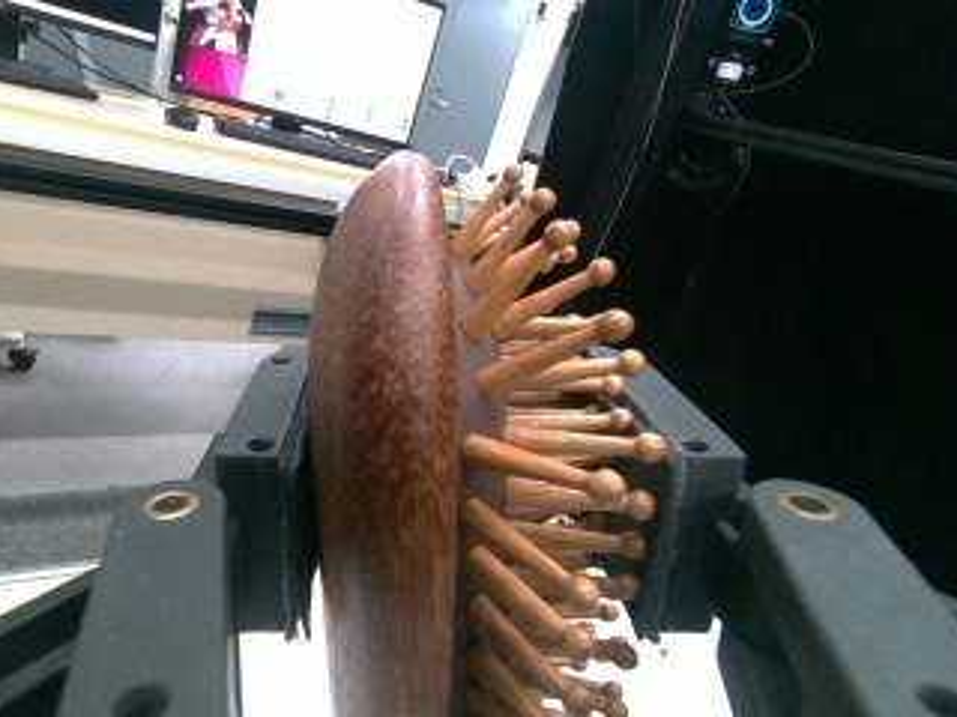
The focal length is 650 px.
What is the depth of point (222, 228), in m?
1.301
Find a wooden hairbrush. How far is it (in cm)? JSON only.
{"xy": [447, 539], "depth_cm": 6.9}
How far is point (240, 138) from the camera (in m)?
1.386
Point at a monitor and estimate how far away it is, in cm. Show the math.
Location: (318, 64)
Opposite edges: (178, 38), (426, 76)
Apparent span = sqrt((426 - 178)^2 + (76 - 38)^2) = 251 px
True span: about 60.6 cm
Depth = focal length * true span / apparent span = 650 * 60.6 / 251 = 156.9 cm
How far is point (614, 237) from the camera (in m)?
1.302
